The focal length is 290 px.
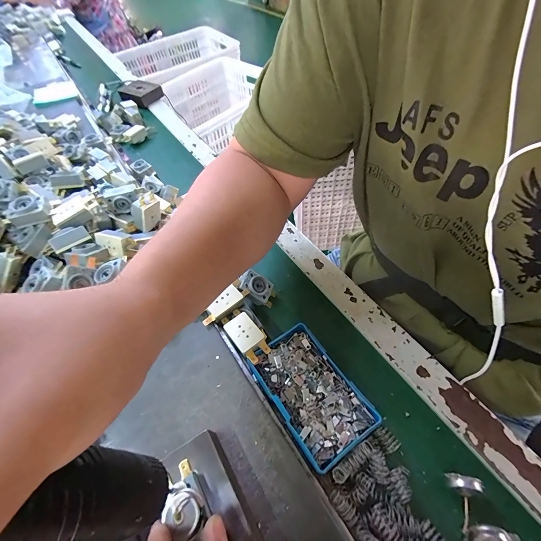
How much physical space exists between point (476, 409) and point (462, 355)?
0.053 metres

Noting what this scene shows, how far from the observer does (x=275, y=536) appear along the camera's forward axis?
0.671 feet

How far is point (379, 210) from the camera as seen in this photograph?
0.289m

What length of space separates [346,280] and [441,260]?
0.377ft

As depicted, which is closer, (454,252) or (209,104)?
(454,252)

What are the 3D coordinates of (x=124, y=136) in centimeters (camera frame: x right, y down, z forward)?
(-28.9, -26.4, 56.7)

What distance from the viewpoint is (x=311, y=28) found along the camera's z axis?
19.7 cm

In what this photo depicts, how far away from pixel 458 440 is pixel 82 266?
39.6 centimetres

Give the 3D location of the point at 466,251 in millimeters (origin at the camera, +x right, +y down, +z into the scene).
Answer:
(160, -16, 234)

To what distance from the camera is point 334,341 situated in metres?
0.332

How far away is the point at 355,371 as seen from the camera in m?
0.305

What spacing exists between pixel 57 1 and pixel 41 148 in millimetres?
1330

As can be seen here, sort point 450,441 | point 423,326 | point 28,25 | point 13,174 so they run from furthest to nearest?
point 28,25 → point 13,174 → point 423,326 → point 450,441

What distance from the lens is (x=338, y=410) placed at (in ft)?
0.873

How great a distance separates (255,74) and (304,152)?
1.129 meters

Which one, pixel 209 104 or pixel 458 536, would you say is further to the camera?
pixel 209 104

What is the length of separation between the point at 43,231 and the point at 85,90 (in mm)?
862

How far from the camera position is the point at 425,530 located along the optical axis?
21.9 cm

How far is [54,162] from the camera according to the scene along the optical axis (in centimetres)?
42.6

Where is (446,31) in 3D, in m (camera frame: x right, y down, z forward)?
(0.100, -0.135, 0.163)

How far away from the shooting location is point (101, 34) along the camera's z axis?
1379 millimetres

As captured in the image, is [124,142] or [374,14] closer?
[374,14]

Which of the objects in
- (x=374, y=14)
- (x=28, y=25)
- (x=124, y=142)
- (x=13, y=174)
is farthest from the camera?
(x=28, y=25)
